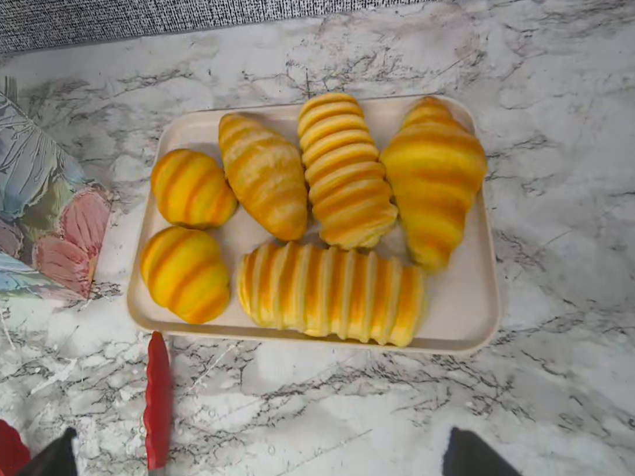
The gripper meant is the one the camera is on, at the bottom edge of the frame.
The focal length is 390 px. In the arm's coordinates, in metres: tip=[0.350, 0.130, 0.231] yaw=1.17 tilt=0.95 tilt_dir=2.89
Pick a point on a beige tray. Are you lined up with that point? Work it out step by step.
Beige tray: pixel (463, 309)
Going straight down, the gripper lands at: (323, 458)
Gap right in the image ≈ 0.114 m
Gap up in the image ≈ 0.096 m
Image right, in the arm's axes = (cos(yaw), sin(yaw)) = (cos(1.17), sin(1.17)) = (0.390, 0.921)
Image up, in the arm's axes = (-sin(yaw), cos(yaw)) = (-0.921, 0.390)
Move = gap right × image right + gap up × image up = 0.114 × (0.390, 0.921) + 0.096 × (-0.921, 0.390) = (-0.044, 0.142) m
Target = tip + move = (0.350, 0.130) + (-0.044, 0.142) = (0.306, 0.272) m
Distance to move = √((-0.044)² + 0.142²) = 0.149 m
Lined up (within 0.02 m)? 0.149 ≥ 0.02, so no
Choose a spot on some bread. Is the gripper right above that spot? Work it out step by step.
Bread: pixel (351, 193)
Going straight down, the gripper lands at: (323, 458)
Gap right in the image ≈ 0.037 m
Gap up in the image ≈ 0.177 m
Image right, in the arm's axes = (cos(yaw), sin(yaw)) = (cos(1.17), sin(1.17)) = (0.390, 0.921)
Image up, in the arm's axes = (-sin(yaw), cos(yaw)) = (-0.921, 0.390)
Move = gap right × image right + gap up × image up = 0.037 × (0.390, 0.921) + 0.177 × (-0.921, 0.390) = (-0.149, 0.103) m
Target = tip + move = (0.350, 0.130) + (-0.149, 0.103) = (0.201, 0.233) m
Distance to move = √((-0.149)² + 0.103²) = 0.181 m
Lined up (within 0.02 m)? 0.181 ≥ 0.02, so no
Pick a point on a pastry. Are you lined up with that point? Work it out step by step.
Pastry: pixel (436, 164)
Going straight down, the gripper lands at: (323, 458)
Gap right in the image ≈ 0.102 m
Gap up in the image ≈ 0.189 m
Image right, in the arm's axes = (cos(yaw), sin(yaw)) = (cos(1.17), sin(1.17)) = (0.390, 0.921)
Image up, in the arm's axes = (-sin(yaw), cos(yaw)) = (-0.921, 0.390)
Move = gap right × image right + gap up × image up = 0.102 × (0.390, 0.921) + 0.189 × (-0.921, 0.390) = (-0.134, 0.168) m
Target = tip + move = (0.350, 0.130) + (-0.134, 0.168) = (0.216, 0.298) m
Distance to move = √((-0.134)² + 0.168²) = 0.215 m
Lined up (within 0.02 m)? 0.215 ≥ 0.02, so no
